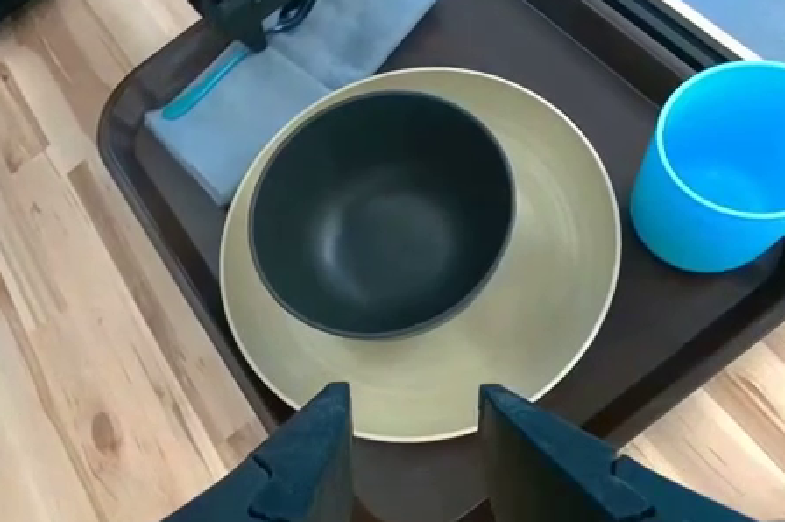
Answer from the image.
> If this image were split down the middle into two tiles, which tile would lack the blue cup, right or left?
left
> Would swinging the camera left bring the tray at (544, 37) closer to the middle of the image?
no
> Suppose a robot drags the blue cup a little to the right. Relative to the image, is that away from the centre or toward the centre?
away from the centre
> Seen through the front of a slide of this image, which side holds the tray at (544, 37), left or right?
right
